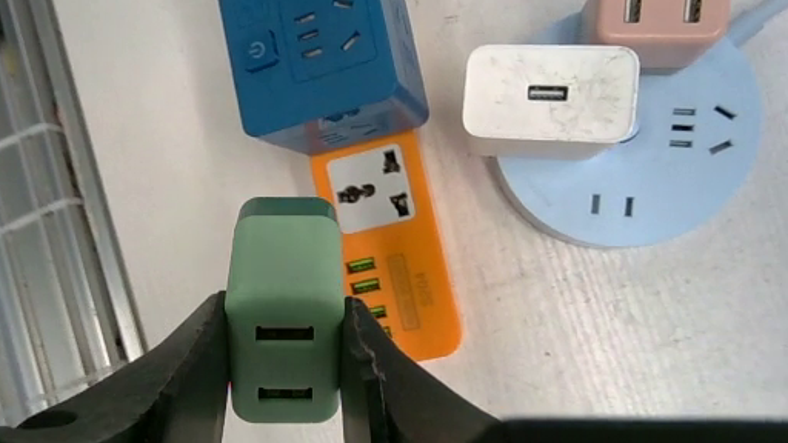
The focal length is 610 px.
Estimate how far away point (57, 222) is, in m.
0.35
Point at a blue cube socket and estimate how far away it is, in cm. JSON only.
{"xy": [317, 26], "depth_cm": 20.9}
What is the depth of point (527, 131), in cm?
20.0
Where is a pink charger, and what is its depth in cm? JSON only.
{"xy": [662, 11], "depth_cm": 19.7}
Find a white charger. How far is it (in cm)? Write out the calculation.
Pixel: (539, 102)
Edge pixels: (465, 97), (636, 104)
Span in pixels = sqrt((636 - 465)^2 + (104 - 97)^2) = 171 px
Physical span: about 5.3 cm
Depth = focal length * physical span / span in pixels = 610 * 5.3 / 171 = 18.9 cm
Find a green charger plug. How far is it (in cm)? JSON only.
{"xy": [283, 303], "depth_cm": 12.7}
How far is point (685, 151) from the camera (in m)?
0.24
